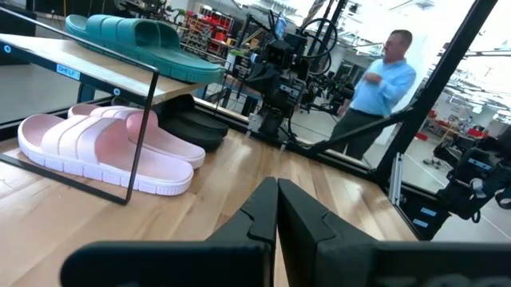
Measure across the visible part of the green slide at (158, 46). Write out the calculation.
Real span ~ 21.5 cm
Opposite edges: (91, 16), (222, 75)
Apparent span = sqrt((222 - 91)**2 + (75 - 16)**2) = 144 px
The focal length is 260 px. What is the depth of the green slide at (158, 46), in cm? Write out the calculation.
Depth = focal length * real span / apparent span = 260 * 21.5 / 144 = 38.8 cm
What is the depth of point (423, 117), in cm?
69.2
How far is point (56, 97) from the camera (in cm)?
243.1
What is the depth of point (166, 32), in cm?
50.9
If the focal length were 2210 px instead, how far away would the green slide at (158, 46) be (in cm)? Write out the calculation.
Depth = focal length * real span / apparent span = 2210 * 21.5 / 144 = 330.0 cm
